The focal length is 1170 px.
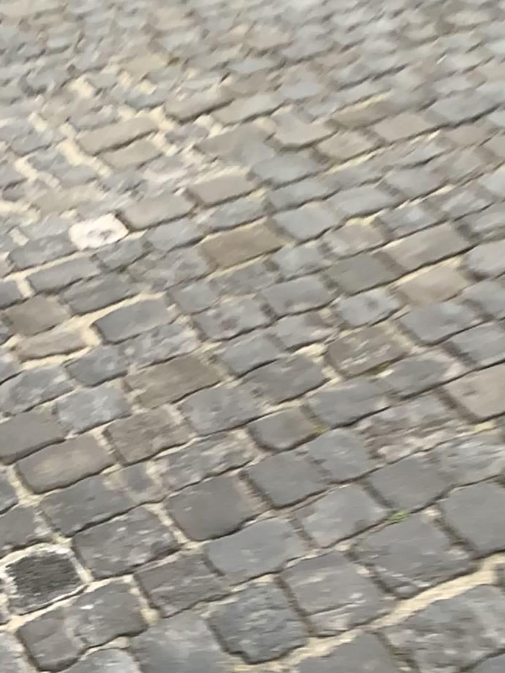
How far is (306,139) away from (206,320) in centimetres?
88

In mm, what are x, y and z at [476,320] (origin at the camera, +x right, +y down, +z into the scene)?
(442, -28, 2380)

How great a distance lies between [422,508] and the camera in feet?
6.40

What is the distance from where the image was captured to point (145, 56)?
3.80m

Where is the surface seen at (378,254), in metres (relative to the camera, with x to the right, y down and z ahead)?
(0.27, -0.18, 2.62)

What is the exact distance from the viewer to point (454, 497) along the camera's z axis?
1.97m

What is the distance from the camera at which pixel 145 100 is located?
3492 millimetres

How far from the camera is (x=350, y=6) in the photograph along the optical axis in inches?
157

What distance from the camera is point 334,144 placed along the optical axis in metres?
3.11

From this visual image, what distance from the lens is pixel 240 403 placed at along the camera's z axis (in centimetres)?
222

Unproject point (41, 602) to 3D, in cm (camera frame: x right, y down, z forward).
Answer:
(-34, 43, 184)

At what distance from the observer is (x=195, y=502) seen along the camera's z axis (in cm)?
201

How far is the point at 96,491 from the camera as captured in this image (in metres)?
2.05
